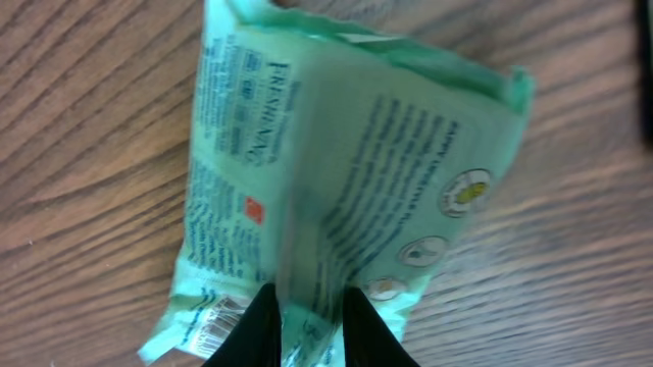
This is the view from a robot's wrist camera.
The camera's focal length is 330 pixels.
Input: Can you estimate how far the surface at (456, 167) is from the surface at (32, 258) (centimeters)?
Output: 16.6 centimeters.
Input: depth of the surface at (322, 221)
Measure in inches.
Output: 4.3 inches.
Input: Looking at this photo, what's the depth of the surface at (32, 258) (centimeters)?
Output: 13.3 centimeters.
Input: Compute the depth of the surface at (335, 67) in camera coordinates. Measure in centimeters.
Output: 9.5 centimeters.
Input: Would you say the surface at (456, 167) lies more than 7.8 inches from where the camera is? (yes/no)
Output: No.
